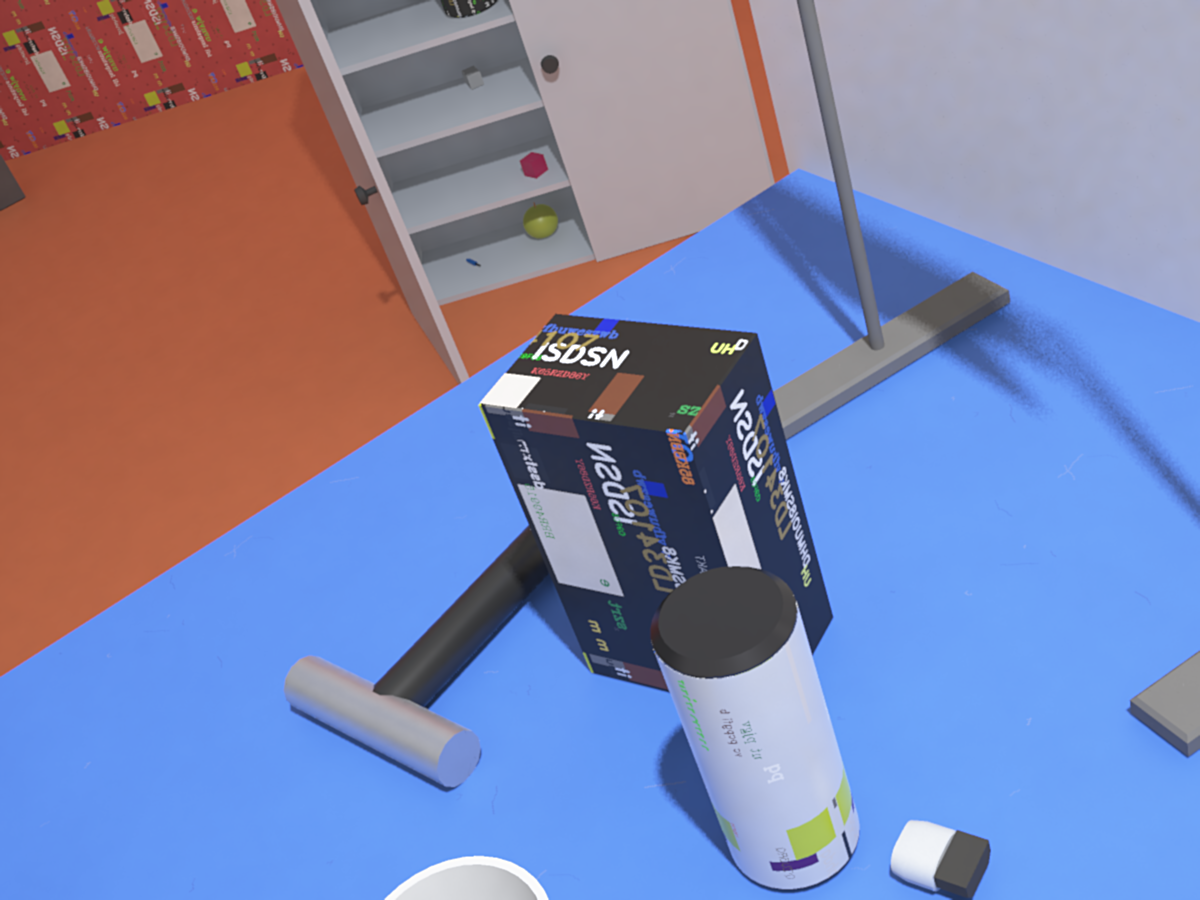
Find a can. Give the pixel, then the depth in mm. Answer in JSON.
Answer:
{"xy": [758, 724], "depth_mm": 525}

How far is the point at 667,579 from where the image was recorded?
0.627m

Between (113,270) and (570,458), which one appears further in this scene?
(113,270)

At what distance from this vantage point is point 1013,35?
0.775 meters

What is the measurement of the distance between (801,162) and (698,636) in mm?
565

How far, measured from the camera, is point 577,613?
68.0cm

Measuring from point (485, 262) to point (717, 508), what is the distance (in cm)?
201.8

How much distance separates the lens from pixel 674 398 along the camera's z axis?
22.66 inches

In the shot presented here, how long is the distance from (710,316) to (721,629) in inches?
16.47

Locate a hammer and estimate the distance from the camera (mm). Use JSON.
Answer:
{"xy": [422, 675], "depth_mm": 711}

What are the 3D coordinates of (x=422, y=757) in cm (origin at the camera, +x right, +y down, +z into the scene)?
(-7.9, 13.8, 67.1)

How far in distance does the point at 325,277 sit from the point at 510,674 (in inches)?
81.60

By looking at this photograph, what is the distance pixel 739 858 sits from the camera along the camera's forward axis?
1.932 ft

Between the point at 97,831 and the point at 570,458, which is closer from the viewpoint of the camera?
the point at 570,458

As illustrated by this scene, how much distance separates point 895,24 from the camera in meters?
0.849

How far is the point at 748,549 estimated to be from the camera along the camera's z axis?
0.612 metres

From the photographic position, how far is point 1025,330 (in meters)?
0.816

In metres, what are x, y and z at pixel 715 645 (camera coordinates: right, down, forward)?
(0.040, 0.067, 0.515)

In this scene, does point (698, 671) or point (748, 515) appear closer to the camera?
point (698, 671)
